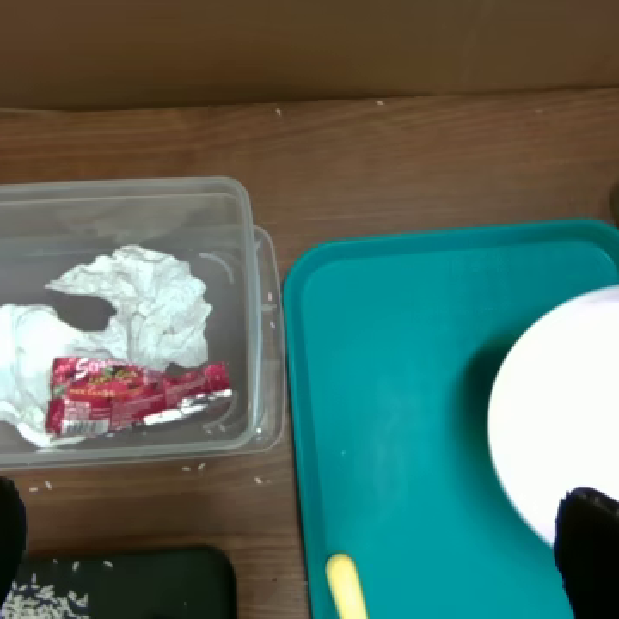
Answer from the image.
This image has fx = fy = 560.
* **gripper approach distance the teal tray at <415, 306> (cm):** 35
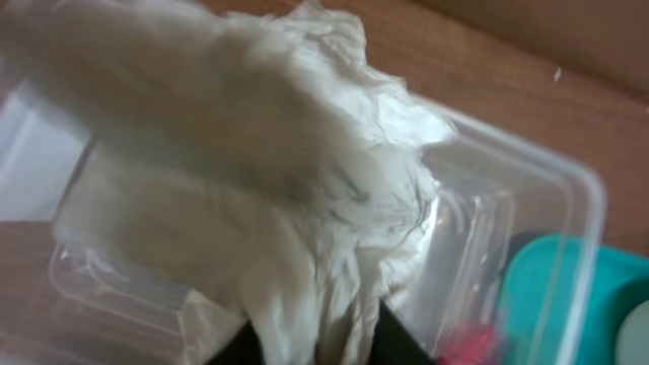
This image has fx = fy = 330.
* **gripper approach distance the teal tray at <621, 280> (cm):** 14
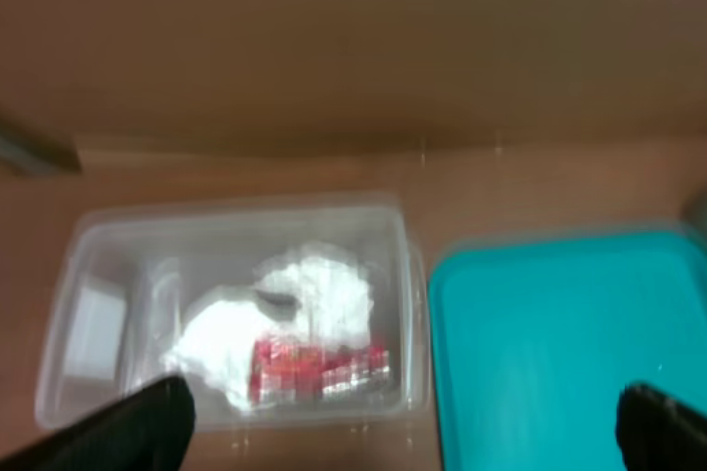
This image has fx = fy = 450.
* **gripper approach distance the teal tray at <574, 316> (cm):** 32
